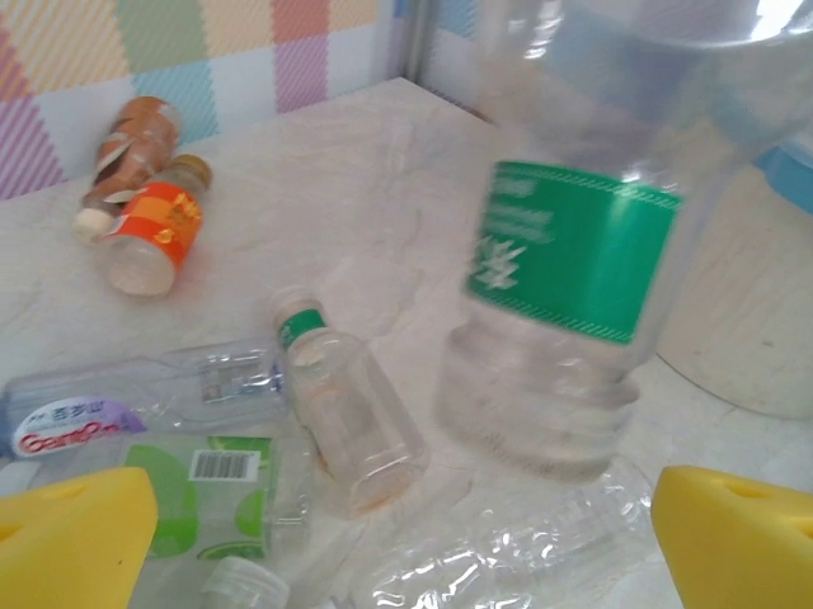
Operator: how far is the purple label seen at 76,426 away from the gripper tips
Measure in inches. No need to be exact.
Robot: 10 in
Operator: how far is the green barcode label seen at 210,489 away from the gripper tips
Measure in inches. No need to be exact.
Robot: 8 in
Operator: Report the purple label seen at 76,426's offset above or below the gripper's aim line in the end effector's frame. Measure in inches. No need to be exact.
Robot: down 4 in
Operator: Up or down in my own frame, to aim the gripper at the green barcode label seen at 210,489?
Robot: down
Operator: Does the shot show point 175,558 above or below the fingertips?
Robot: below
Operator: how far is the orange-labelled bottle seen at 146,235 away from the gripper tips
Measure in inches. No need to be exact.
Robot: 13 in
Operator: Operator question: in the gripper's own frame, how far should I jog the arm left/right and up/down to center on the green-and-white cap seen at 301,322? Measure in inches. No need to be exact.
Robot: left 3 in; down 4 in
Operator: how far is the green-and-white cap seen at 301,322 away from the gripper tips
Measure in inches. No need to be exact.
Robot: 10 in
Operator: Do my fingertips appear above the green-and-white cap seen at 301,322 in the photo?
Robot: no
